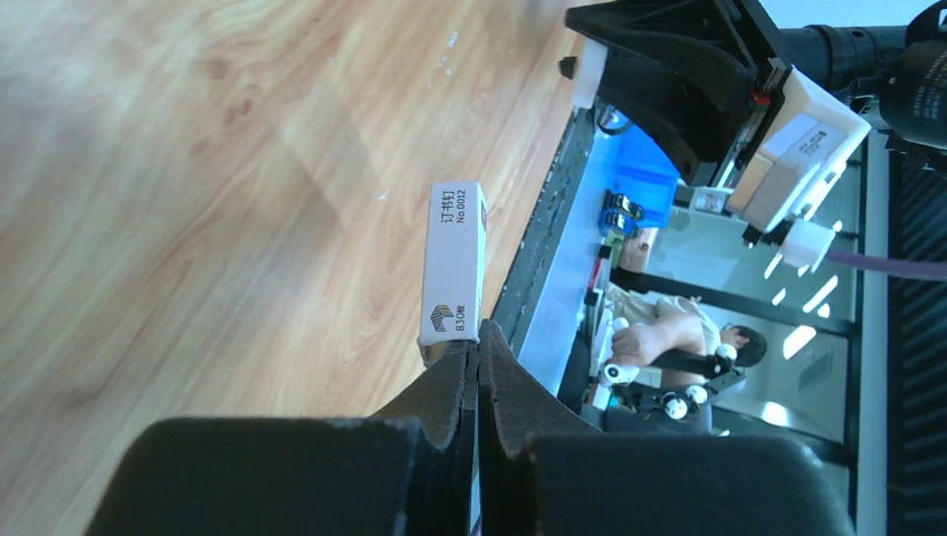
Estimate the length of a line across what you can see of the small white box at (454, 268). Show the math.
Real size ≈ 1.7 cm
Edges: (424, 266), (484, 271)
Size in pixels = √((484 - 424)² + (271 - 266)²) = 60 px
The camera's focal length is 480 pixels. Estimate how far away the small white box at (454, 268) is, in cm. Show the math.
Depth = focal length · real size / size in pixels = 480 · 1.7 / 60 = 13.6 cm
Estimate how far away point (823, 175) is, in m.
0.21
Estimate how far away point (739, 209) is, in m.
0.23
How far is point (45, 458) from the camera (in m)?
0.10
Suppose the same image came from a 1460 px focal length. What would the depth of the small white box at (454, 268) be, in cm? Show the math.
Depth = focal length · real size / size in pixels = 1460 · 1.7 / 60 = 41.4 cm
